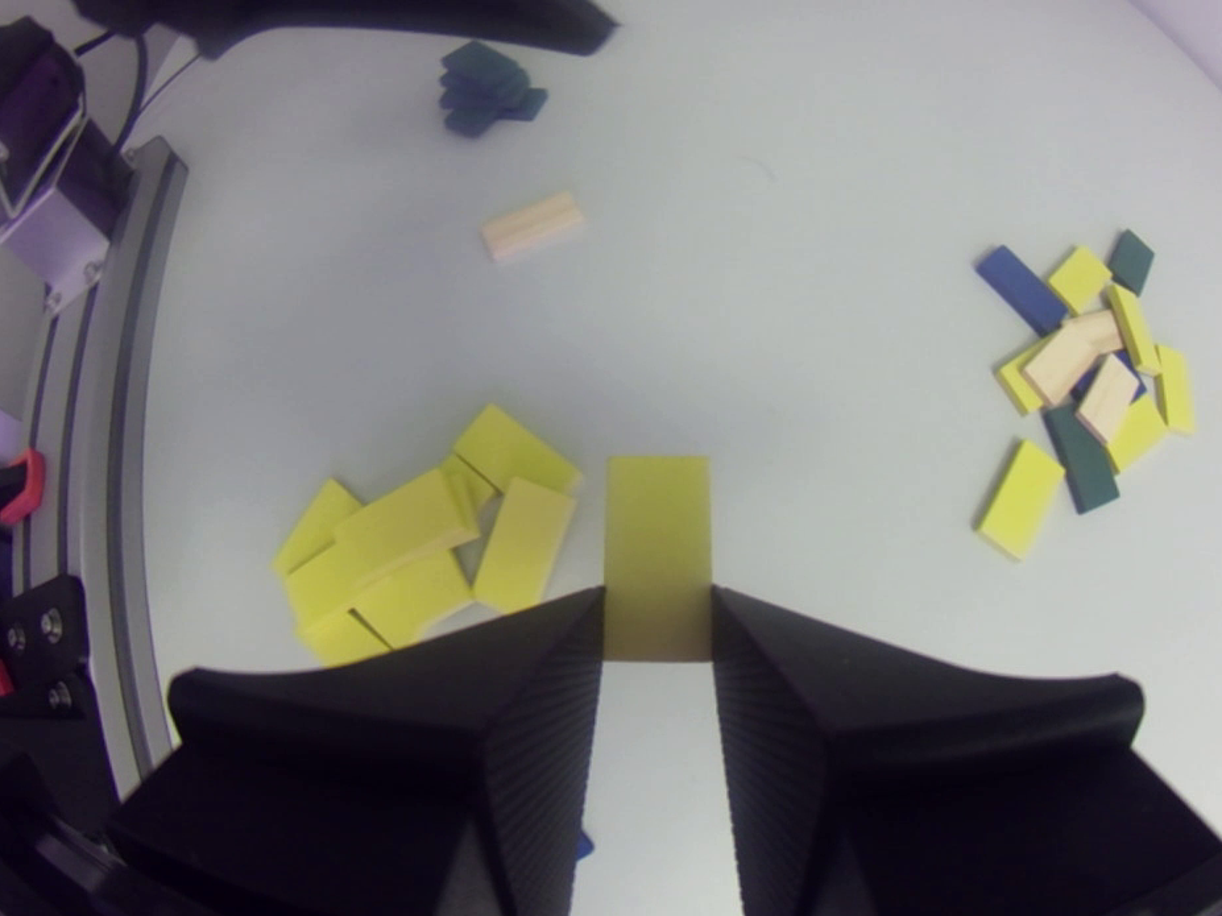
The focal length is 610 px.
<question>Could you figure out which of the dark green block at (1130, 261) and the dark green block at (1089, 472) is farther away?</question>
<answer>the dark green block at (1130, 261)</answer>
